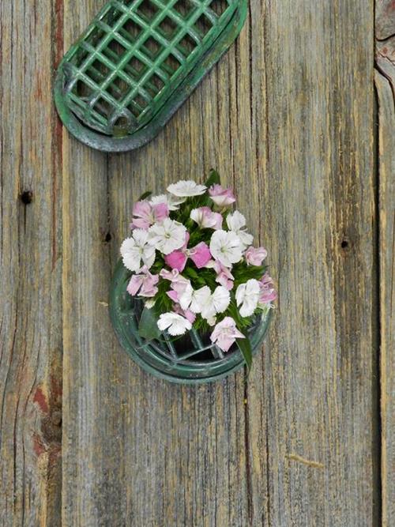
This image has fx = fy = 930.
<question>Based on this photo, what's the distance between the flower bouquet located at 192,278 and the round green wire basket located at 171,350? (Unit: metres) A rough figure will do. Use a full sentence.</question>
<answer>The round green wire basket located at 171,350 lies at a distance from the flower bouquet located at 192,278 of about 0.07 metres.</answer>
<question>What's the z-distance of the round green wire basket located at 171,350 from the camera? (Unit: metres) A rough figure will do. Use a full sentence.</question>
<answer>The round green wire basket located at 171,350 has a depth from the camera of 0.56 metres.</answer>
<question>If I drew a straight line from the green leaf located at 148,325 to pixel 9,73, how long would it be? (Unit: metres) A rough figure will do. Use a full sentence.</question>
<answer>The green leaf located at 148,325 and pixel 9,73 sit about 0.19 metres from each other.</answer>
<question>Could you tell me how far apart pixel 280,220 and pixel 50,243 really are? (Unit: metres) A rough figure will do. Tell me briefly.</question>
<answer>Straight-line distance, pixel 280,220 to pixel 50,243: 0.15 metres.</answer>
